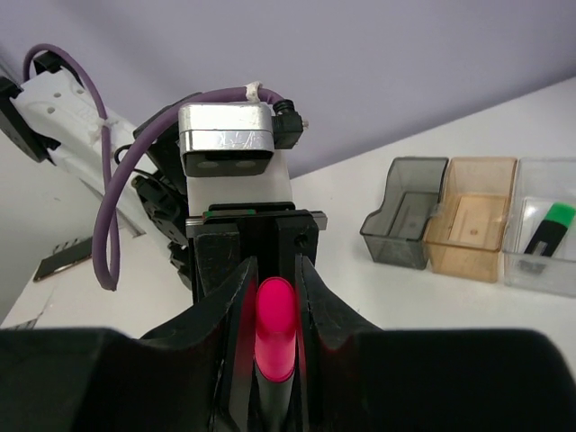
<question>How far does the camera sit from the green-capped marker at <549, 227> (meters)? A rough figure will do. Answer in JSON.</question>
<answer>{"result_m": 0.42}</answer>
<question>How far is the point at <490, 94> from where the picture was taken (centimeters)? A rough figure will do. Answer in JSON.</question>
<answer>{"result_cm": 65}</answer>
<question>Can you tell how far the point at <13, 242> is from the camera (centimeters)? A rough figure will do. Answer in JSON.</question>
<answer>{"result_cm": 87}</answer>
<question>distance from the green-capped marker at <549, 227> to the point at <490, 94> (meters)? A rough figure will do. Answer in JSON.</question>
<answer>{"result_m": 0.34}</answer>
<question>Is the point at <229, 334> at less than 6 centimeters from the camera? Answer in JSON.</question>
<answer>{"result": false}</answer>
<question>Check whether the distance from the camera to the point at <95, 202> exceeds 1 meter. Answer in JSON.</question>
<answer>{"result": false}</answer>
